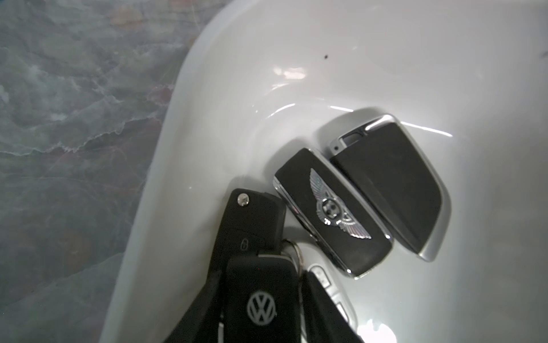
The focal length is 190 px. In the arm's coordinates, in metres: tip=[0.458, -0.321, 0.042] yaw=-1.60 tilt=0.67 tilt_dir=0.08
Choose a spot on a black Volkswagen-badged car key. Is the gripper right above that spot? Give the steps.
Black Volkswagen-badged car key: at (260, 305)
Going straight down, the gripper lands at: (265, 281)
Error right in the picture ≈ 0.000 m
Error up in the picture ≈ -0.003 m
Picture right, in the arm's axes = (cos(yaw), sin(yaw)) = (cos(-1.60), sin(-1.60)) = (-0.029, -1.000)
Picture up, in the arm's axes = (-sin(yaw), cos(yaw)) = (1.000, -0.029)
Move = error right × picture right + error up × picture up = 0.000 × (-0.029, -1.000) + (-0.003) × (1.000, -0.029) = (-0.003, 0.000) m
Target = tip + move = (0.458, -0.321) + (-0.003, 0.000) = (0.455, -0.321) m
Distance to move = √((-0.003)² + 0.000²) = 0.003 m
Lined up (within 0.02 m)? 0.003 < 0.02, so yes
